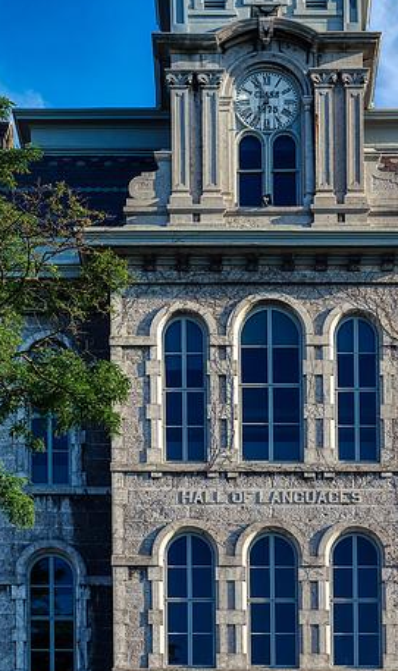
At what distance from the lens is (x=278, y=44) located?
34637mm

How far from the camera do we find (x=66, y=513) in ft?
115

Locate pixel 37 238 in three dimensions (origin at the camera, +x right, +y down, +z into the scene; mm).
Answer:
(-2661, -1596, 30056)

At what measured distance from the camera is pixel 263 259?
1335 inches

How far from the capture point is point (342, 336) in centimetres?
3391

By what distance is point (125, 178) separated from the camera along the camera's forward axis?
37.1 metres

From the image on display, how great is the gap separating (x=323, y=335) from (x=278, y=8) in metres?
6.42

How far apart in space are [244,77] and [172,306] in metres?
4.66

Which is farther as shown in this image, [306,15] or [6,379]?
[306,15]

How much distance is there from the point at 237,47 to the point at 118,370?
837 centimetres

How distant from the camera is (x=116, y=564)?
33.1m

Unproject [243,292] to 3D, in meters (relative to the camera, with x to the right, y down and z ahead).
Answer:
(0.82, -0.80, 33.93)

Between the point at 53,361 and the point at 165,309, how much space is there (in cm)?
546

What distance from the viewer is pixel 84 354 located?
116 feet

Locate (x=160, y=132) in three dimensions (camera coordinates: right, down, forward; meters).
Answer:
(-0.80, -4.25, 38.18)

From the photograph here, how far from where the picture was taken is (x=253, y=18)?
3473 centimetres

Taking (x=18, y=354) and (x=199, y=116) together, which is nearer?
(x=18, y=354)

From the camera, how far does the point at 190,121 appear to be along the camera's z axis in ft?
113

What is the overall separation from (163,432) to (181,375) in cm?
113

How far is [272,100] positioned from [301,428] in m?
6.32
